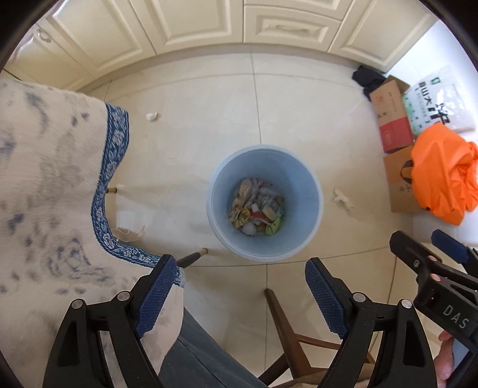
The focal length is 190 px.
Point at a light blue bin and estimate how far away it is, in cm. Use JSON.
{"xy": [274, 164], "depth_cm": 41.8}
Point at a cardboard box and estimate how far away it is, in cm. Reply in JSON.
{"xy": [399, 164], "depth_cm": 55.5}
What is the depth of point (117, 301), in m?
0.06
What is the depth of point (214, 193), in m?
0.36
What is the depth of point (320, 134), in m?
0.64
